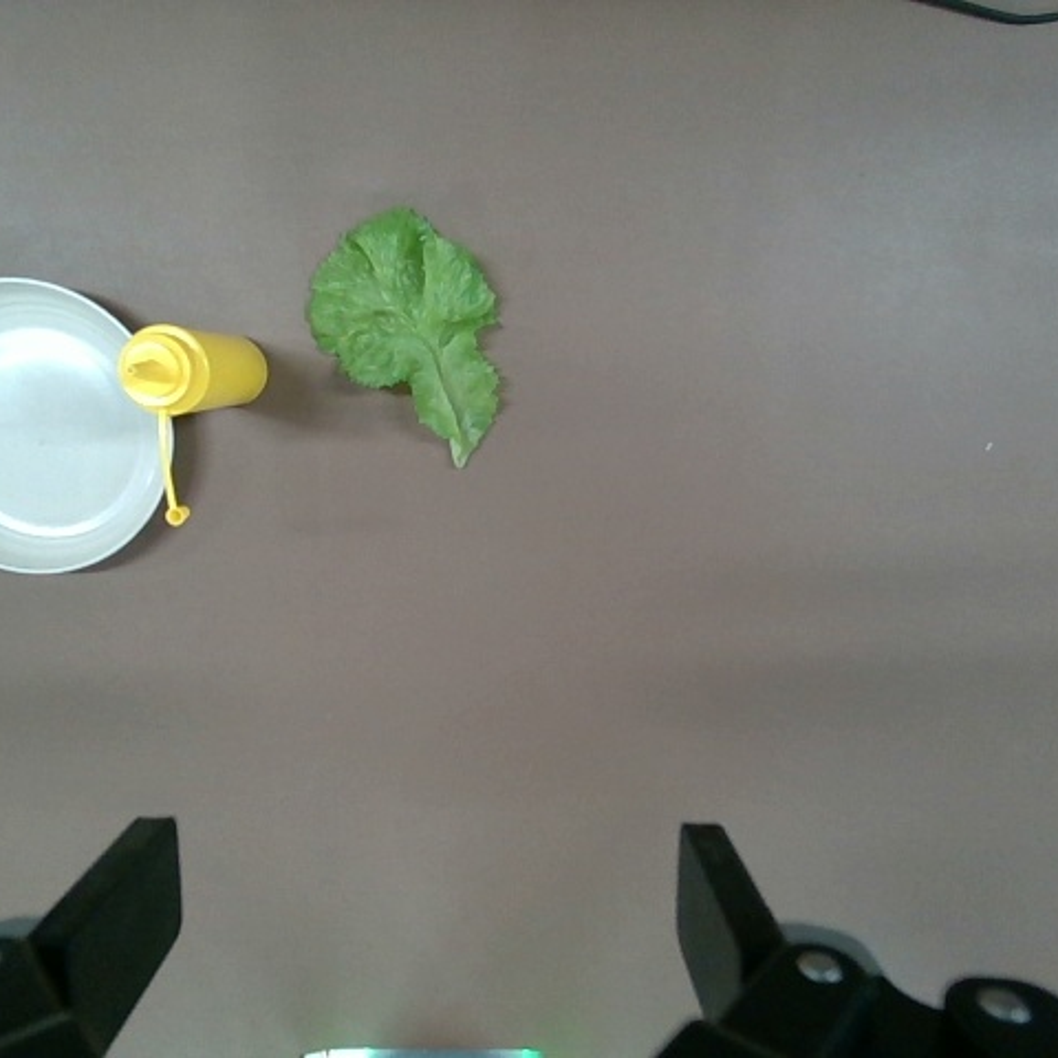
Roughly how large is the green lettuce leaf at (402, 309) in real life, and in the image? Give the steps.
Real size ≈ 14.4 cm
Endpoints: (332, 251), (496, 387)
Size in the image = √((496 − 332)² + (387 − 251)²) = 213 px
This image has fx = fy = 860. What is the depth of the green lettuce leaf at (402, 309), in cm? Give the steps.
Depth = focal length × real size / size in the image = 860 × 14.4 / 213 = 58.1 cm
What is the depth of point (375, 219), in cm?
56.8
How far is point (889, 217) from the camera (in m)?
0.57
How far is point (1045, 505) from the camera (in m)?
0.61
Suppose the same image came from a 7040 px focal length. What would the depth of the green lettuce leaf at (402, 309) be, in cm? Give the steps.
Depth = focal length × real size / size in the image = 7040 × 14.4 / 213 = 475.9 cm
